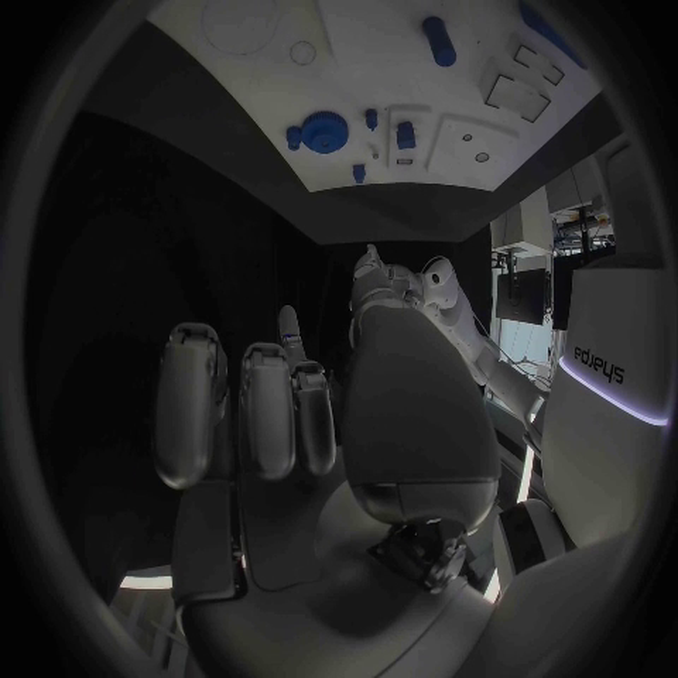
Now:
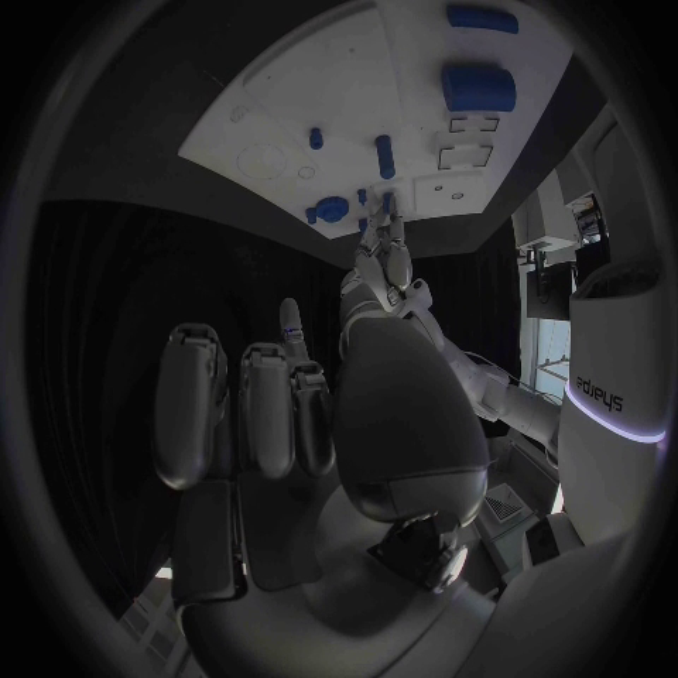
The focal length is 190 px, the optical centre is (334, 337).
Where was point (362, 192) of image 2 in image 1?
[372, 115]
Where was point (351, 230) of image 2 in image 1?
[340, 181]
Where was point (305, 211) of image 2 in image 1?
[286, 130]
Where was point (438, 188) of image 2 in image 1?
[467, 138]
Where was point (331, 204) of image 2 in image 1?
[325, 122]
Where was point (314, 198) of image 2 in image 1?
[303, 109]
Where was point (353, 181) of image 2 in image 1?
[366, 91]
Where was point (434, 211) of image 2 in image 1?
[446, 173]
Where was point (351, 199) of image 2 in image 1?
[353, 124]
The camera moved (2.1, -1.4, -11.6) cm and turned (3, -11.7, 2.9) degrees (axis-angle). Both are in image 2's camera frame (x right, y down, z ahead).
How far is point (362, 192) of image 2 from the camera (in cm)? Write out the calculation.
Same point in image 1: (372, 115)
Lens distortion: too large to triangulate
Depth ≈ 27.6 cm
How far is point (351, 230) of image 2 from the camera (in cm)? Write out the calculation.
Same point in image 1: (340, 181)
Lens distortion: too large to triangulate
Depth ≈ 44.0 cm
